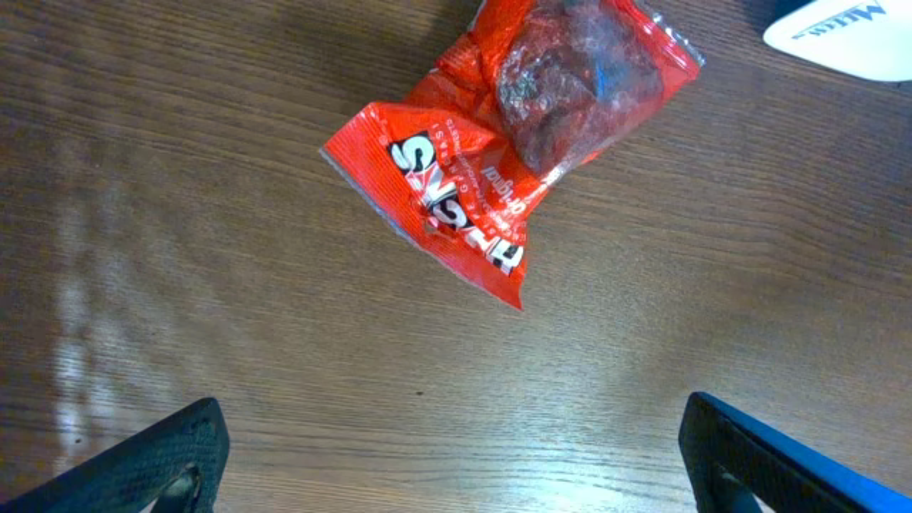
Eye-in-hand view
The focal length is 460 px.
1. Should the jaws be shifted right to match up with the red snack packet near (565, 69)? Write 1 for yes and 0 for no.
1
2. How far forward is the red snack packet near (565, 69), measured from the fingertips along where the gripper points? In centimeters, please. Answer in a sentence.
Moving straight along its axis, the tool tip reaches the level of the red snack packet near (565, 69) after 13.8 centimeters.
